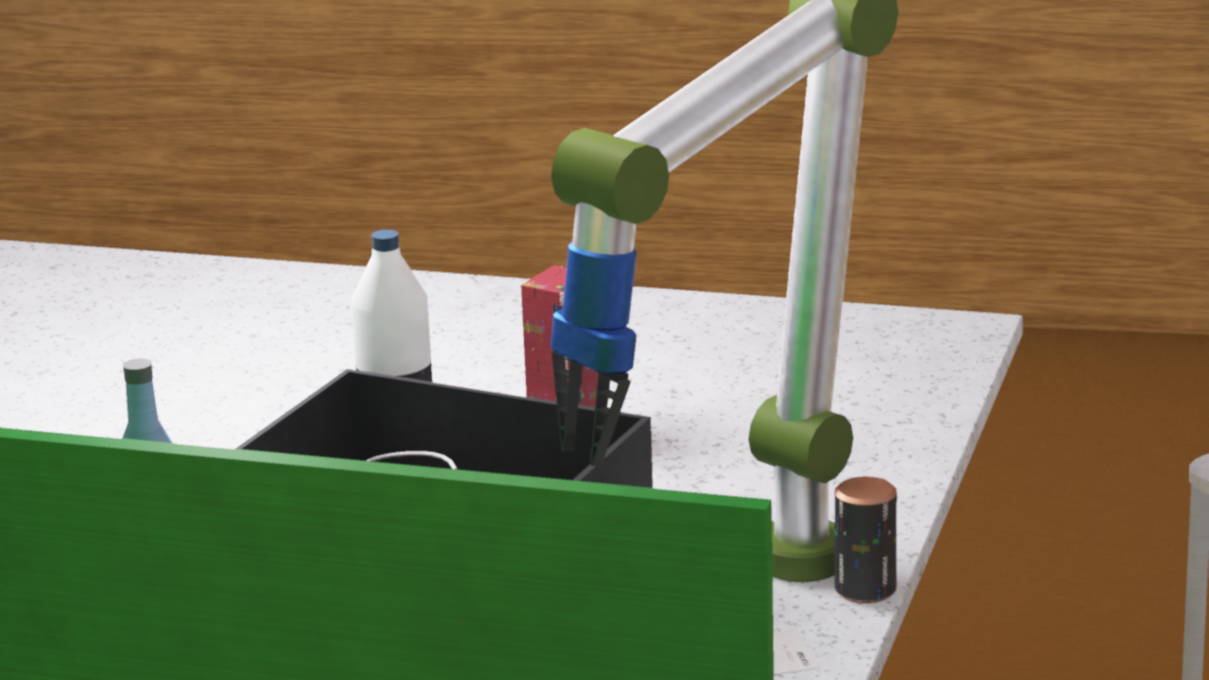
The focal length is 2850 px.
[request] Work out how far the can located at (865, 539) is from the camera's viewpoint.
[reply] Estimated at 299 cm.
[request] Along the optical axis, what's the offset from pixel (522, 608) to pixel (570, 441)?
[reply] The gap is 41 cm.
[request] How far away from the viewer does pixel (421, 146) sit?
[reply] It's roughly 573 cm from the lens.
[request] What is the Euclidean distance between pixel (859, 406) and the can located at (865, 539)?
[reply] Somewhere around 54 cm.
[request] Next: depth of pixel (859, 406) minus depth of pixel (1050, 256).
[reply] Depth difference is -206 cm.
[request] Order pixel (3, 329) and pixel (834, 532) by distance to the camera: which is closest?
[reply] It looks like pixel (834, 532) is nearer.
